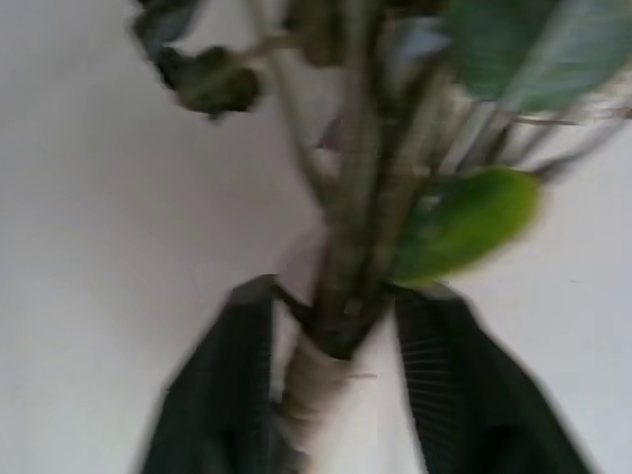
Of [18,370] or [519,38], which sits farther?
[18,370]

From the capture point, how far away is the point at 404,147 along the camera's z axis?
79 mm

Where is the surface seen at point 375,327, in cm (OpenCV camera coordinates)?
(1.2, 1.9, 9.3)

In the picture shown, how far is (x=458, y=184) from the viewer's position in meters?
0.079

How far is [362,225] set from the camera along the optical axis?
8.4cm

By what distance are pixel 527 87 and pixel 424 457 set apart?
0.065m

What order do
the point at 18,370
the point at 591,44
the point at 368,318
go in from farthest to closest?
the point at 18,370 > the point at 368,318 > the point at 591,44

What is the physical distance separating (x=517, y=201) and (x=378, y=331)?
39mm

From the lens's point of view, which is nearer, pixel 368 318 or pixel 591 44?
pixel 591 44

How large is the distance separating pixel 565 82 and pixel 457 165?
0.067ft

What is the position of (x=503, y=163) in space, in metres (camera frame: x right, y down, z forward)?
(0.037, -0.015, 0.090)

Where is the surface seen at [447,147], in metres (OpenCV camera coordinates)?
(0.023, -0.016, 0.081)

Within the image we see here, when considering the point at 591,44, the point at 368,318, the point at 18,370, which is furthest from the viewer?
the point at 18,370

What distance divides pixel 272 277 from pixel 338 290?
0.044 ft

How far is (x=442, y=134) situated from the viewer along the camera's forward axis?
8.0 cm

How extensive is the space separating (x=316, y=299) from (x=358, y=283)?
0.011 meters

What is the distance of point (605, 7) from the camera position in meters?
0.064

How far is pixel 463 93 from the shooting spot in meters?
0.073

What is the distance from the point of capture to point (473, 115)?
0.267ft

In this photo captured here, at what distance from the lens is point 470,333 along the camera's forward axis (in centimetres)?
7.4

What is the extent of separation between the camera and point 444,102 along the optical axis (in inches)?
3.03
